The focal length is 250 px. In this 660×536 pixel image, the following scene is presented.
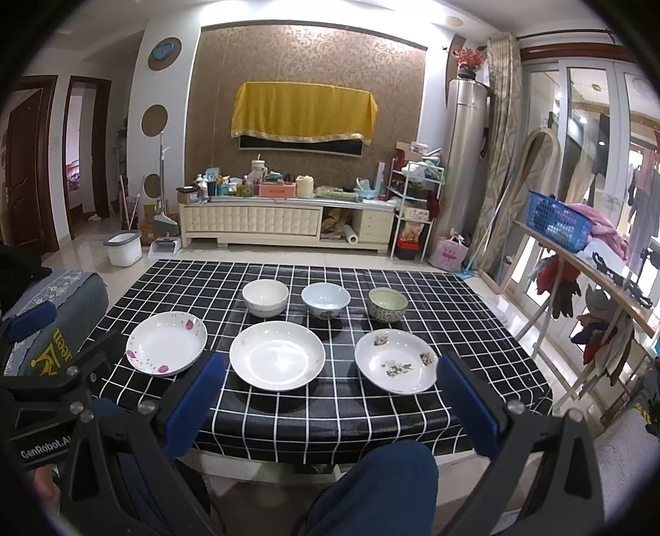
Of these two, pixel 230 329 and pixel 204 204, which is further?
pixel 204 204

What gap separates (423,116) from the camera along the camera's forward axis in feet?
6.027

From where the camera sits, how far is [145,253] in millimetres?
1626

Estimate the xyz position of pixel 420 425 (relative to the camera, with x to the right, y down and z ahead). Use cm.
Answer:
(15.1, 24.6, 35.6)

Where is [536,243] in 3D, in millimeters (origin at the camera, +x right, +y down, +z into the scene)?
(1648, -293, 1508)

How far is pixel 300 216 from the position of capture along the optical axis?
186.5 cm

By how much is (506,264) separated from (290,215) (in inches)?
77.90

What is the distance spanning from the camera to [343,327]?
578 millimetres

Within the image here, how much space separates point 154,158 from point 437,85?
268.6 centimetres

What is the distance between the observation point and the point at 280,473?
50.6 cm

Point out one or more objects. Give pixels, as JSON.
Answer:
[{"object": "blue basket", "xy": [557, 219]}]

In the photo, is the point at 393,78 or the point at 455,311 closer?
the point at 455,311

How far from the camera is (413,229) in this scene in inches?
77.81

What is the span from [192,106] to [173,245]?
124.8 cm

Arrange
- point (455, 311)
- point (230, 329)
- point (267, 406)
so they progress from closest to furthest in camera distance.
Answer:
1. point (267, 406)
2. point (230, 329)
3. point (455, 311)

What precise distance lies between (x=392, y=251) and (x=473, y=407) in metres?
2.067

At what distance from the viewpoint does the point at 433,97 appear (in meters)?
1.734

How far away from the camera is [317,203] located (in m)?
1.826
